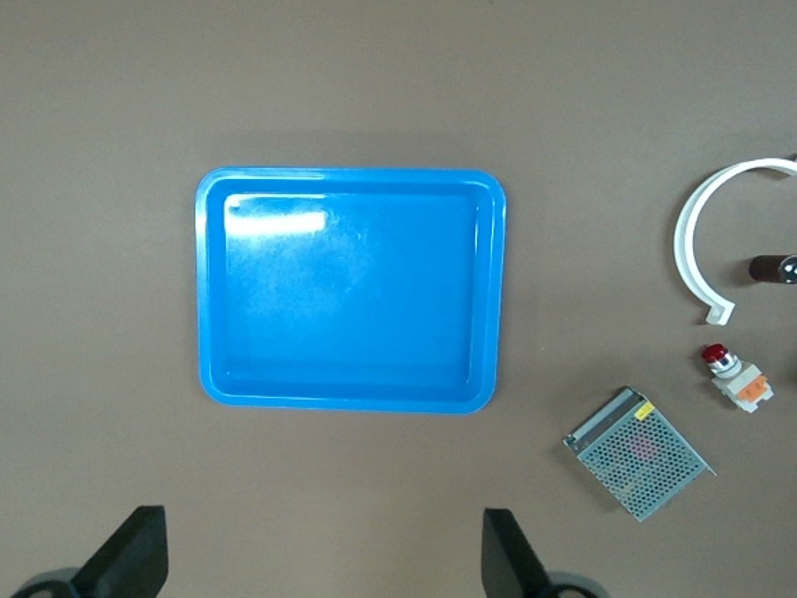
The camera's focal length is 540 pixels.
Tell me how far the end effector's fingertips are from the blue tray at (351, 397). I need it in cm.
=> 44.7 centimetres.
